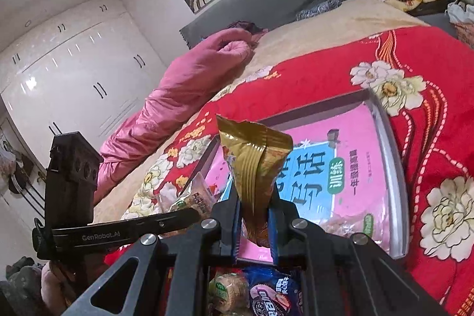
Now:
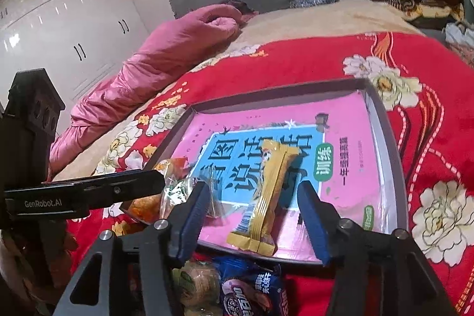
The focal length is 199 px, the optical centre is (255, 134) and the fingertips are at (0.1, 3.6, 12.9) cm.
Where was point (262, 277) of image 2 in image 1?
[281, 281]
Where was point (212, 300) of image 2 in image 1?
[243, 305]
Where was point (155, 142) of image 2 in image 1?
[186, 173]
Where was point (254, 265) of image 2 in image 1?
[276, 272]
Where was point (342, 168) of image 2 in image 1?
[352, 179]
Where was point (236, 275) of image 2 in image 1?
[261, 281]
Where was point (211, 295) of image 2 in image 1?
[242, 300]
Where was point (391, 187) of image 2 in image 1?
[397, 192]
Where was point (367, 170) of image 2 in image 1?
[375, 178]
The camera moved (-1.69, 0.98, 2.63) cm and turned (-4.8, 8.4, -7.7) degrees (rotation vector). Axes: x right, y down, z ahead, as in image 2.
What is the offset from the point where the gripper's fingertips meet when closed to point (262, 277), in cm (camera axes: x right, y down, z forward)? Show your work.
Match in image 1: (281, 281)
Lens distortion: significant, but it mostly cancels in the depth
Corrected for the turn = (281, 281) rotated by (4.8, -8.4, 7.7) degrees = (233, 257)
Disparity in x = 233 - 262 = -29 px
Pixels from centre = 233 - 255 = -22 px
Depth = (focal length * move right - pixels from centre * move ahead) / disparity = (199 * (-1.69) - (-22) * 2.63) / (-29) = (-336.31 - (-57.86)) / (-29) = -278.45 / (-29) = 9.6 cm
Right of the camera ~ 0.4 cm
Down from the camera ~ 8.6 cm
Offset = (right, down, depth) - fingertips = (0.4, 8.6, 9.6) - (0.1, 3.6, 12.9) = (0.3, 5.0, -3.3) cm
Would closing now pinch that exact spot? no
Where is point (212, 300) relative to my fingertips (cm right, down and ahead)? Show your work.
Match in image 1: (243, 305)
Lens distortion: too large to triangulate
Depth by eye ~ 11.0 cm
Right of the camera ~ -3.3 cm
Down from the camera ~ 12.9 cm
Offset = (right, down, depth) - fingertips = (-3.3, 12.9, 11.0) - (0.1, 3.6, 12.9) = (-3.4, 9.3, -1.9) cm
Would closing now pinch that exact spot? no
